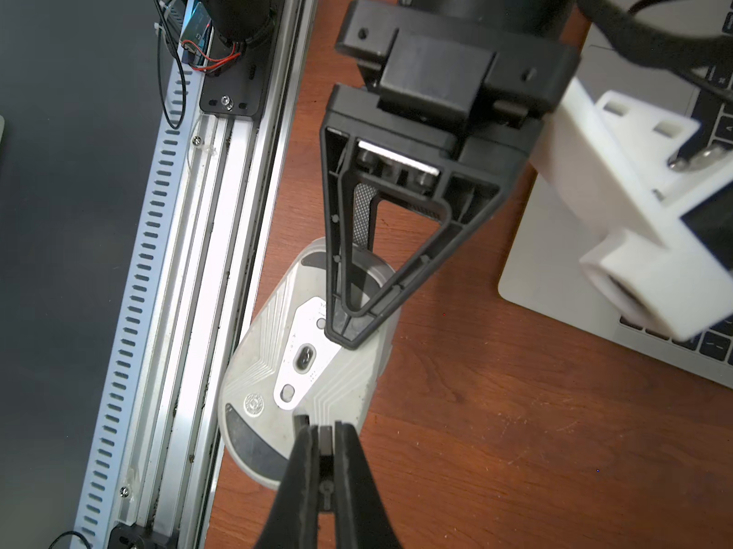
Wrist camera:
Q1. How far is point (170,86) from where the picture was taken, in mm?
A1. In camera coordinates, point (170,86) has a depth of 314 mm.

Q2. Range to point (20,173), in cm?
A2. Point (20,173) appears at a camera distance of 32.5 cm.

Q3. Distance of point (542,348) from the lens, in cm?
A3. From where the picture was taken, point (542,348) is about 28.8 cm away.

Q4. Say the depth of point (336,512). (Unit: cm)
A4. The camera sees point (336,512) at a depth of 6.6 cm.

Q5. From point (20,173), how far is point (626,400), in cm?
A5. distance from point (20,173) to point (626,400) is roughly 67.0 cm

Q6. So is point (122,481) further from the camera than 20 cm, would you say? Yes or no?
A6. Yes

